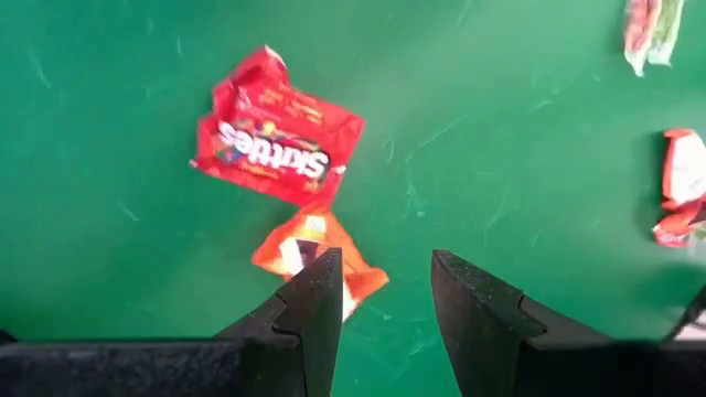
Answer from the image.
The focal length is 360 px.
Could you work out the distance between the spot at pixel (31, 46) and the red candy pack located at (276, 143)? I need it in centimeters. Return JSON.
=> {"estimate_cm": 11.1}
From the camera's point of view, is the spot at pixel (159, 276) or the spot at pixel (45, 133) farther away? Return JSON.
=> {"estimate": "spot at pixel (159, 276)"}
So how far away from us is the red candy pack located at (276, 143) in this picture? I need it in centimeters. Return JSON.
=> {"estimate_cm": 18.6}
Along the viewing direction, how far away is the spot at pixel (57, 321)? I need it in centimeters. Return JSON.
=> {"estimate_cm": 17.2}
